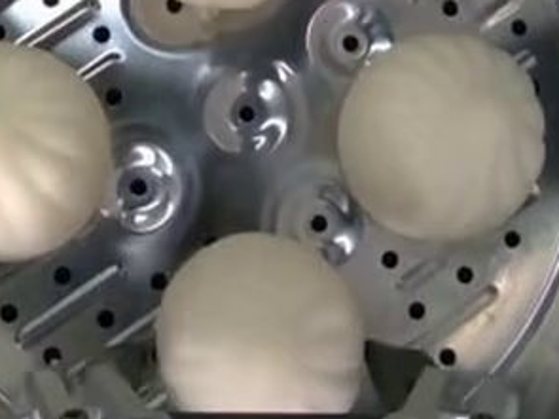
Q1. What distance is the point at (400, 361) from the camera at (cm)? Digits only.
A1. 20.0

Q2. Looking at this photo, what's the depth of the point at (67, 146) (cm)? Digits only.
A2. 19.8

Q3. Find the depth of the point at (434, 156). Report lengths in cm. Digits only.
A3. 21.6

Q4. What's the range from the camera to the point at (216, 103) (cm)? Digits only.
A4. 24.7

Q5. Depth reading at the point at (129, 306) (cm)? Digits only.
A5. 24.0

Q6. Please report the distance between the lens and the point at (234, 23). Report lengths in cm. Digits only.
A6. 24.7

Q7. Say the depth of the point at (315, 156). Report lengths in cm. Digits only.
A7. 25.1

